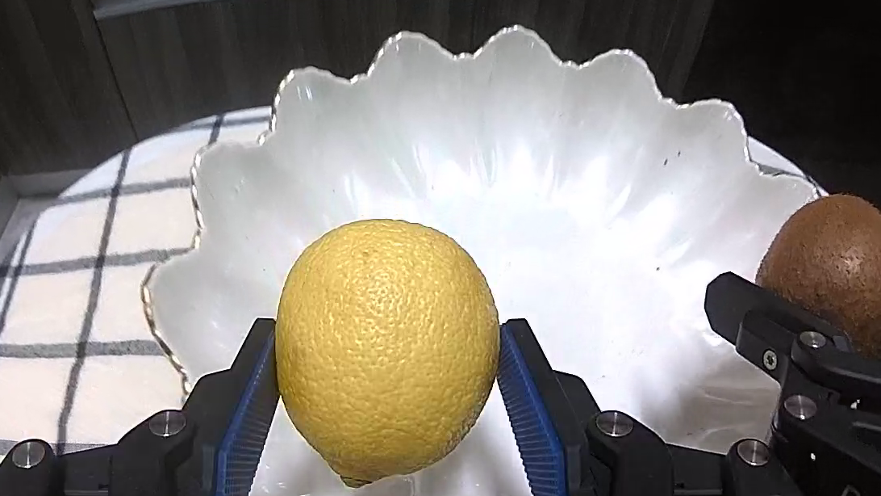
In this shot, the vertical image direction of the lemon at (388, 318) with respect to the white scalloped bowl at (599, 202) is down.
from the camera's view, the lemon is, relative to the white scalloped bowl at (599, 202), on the left.
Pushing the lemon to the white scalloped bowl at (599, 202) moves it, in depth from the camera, farther
